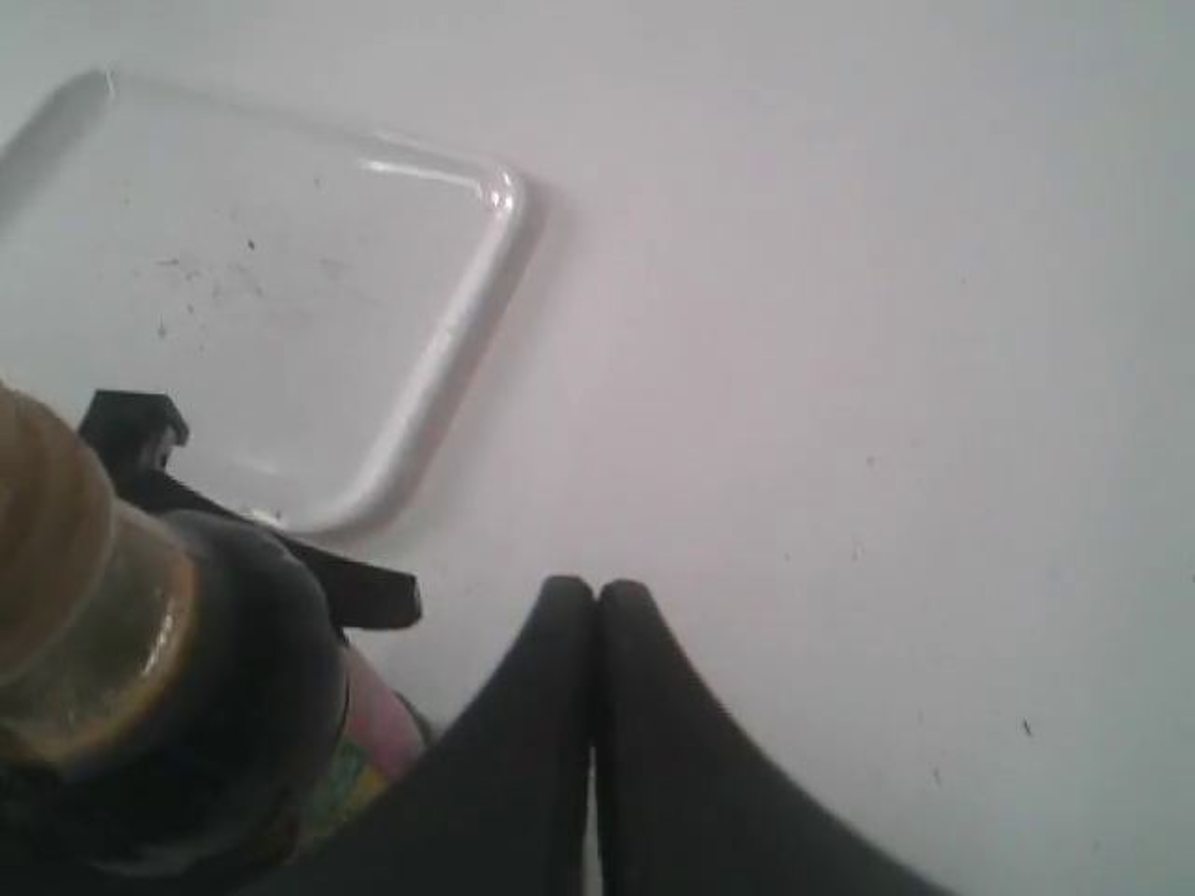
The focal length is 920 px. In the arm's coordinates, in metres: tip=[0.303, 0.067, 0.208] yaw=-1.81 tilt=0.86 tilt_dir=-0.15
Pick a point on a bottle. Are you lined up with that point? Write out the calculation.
Bottle: pixel (170, 728)
Spot straight below the gripper: (645, 804)
Error right in the picture ≈ -0.068 m
Error up in the picture ≈ -0.004 m
Picture right, in the arm's axes = (cos(yaw), sin(yaw)) = (cos(-1.81), sin(-1.81)) = (-0.237, -0.972)
Picture up, in the arm's axes = (-sin(yaw), cos(yaw)) = (0.972, -0.237)
Move = error right * picture right + error up * picture up = -0.068 * (-0.237, -0.972) + (-0.004) * (0.972, -0.237) = (0.012, 0.067) m
New position = tip + move = (0.303, 0.067) + (0.012, 0.067) = (0.315, 0.134) m
Length of the move = sqrt(0.012^2 + 0.067^2) = 0.068 m
Lined up (within 0.02 m)? 0.068 >= 0.02, so no
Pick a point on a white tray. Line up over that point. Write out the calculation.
White tray: pixel (450, 335)
Spot straight below the gripper: (645, 804)
Error right in the picture ≈ -0.077 m
Error up in the picture ≈ 0.181 m
Picture right, in the arm's axes = (cos(yaw), sin(yaw)) = (cos(-1.81), sin(-1.81)) = (-0.237, -0.972)
Picture up, in the arm's axes = (-sin(yaw), cos(yaw)) = (0.972, -0.237)
Move = error right * picture right + error up * picture up = -0.077 * (-0.237, -0.972) + 0.181 * (0.972, -0.237) = (0.194, 0.032) m
New position = tip + move = (0.303, 0.067) + (0.194, 0.032) = (0.497, 0.099) m
Length of the move = sqrt(0.194^2 + 0.032^2) = 0.197 m
Already lined up (within 0.02 m)? 0.197 >= 0.02, so no
